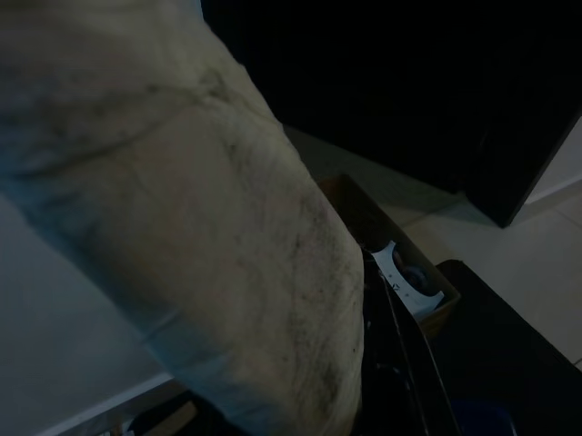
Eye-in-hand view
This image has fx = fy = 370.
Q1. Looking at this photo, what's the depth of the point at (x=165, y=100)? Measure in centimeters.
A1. 6.0 cm

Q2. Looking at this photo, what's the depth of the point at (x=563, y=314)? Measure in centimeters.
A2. 85.9 cm

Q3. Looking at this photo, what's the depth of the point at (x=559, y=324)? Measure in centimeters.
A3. 84.4 cm

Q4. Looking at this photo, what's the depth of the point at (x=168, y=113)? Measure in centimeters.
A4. 6.1 cm

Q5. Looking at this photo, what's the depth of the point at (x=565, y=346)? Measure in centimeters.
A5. 81.2 cm

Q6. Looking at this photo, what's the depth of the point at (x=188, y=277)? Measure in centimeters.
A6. 6.2 cm

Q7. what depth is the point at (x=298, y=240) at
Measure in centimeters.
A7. 6.9 cm

